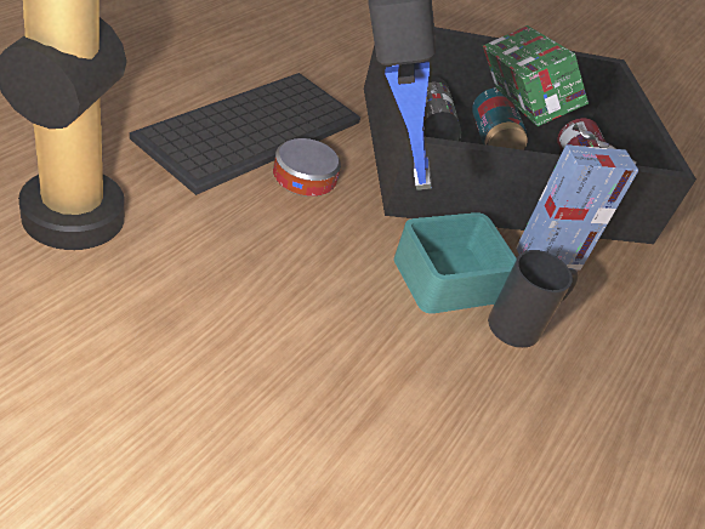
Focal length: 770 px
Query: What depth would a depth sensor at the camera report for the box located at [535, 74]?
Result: Roughly 38.0 inches from the viewpoint.
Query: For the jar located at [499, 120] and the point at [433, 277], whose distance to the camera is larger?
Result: The jar located at [499, 120], by depth.
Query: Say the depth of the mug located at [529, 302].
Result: The mug located at [529, 302] sits about 32.9 inches away.
